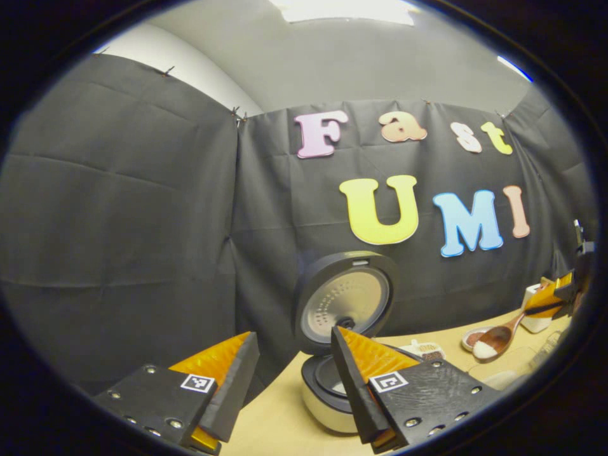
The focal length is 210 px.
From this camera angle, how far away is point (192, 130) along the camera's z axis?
0.72m

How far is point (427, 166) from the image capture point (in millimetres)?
764

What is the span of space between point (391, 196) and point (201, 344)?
3.341 ft

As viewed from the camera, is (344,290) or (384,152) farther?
(384,152)

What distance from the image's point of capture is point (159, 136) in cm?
55.6

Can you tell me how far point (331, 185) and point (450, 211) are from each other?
546mm

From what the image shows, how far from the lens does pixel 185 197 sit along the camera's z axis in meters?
0.68

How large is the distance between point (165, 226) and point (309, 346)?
60.8 cm

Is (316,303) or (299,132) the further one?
(299,132)

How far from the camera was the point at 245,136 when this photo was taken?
1.04 m

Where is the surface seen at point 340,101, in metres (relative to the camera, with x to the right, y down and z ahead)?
(0.226, -0.832, 0.956)

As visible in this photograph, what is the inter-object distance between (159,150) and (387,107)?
1150 mm

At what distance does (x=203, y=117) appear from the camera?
788mm

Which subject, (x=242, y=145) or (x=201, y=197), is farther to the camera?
(x=242, y=145)

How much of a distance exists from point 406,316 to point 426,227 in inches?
16.43

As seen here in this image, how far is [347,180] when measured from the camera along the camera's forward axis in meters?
0.84

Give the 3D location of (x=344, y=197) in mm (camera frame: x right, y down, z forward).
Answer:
(169, -143, 832)

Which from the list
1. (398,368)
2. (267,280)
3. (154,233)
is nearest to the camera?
(398,368)

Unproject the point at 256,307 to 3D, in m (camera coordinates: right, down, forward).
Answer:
(-0.208, 0.406, 0.835)

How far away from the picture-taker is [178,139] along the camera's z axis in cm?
64.7

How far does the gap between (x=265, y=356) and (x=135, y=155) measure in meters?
1.11

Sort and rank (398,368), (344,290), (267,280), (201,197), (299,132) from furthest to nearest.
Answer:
1. (299,132)
2. (267,280)
3. (201,197)
4. (344,290)
5. (398,368)

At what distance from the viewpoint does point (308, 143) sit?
93.3 cm
